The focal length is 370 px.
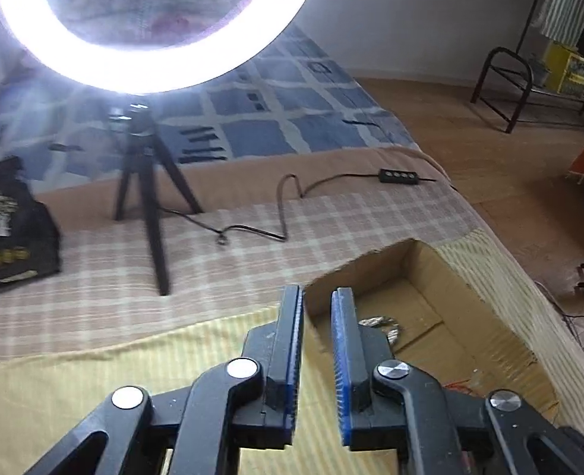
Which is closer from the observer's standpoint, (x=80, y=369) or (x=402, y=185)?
(x=80, y=369)

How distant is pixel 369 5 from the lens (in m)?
1.407

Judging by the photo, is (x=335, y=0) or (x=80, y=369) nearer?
(x=80, y=369)

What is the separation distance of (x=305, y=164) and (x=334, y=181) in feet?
0.180

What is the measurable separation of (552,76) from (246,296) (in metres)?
2.125

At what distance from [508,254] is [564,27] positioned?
174.6 cm

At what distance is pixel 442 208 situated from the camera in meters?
0.540

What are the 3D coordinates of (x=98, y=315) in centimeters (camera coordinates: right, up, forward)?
(-20.8, -8.7, 35.0)

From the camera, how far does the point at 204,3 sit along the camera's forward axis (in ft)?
0.773

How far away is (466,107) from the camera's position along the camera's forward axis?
1686 mm

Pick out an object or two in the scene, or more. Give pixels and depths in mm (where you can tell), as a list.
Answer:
- necklace (377, 323)
- box (439, 299): 391 mm

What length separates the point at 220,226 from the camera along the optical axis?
0.462 meters

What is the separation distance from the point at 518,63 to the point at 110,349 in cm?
214.3

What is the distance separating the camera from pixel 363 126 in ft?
2.372

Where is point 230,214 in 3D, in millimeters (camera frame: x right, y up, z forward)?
(-81, 29, 478)

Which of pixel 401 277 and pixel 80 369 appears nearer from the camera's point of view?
pixel 80 369

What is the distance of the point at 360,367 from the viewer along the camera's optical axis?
0.082m

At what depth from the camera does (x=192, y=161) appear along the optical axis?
571 mm
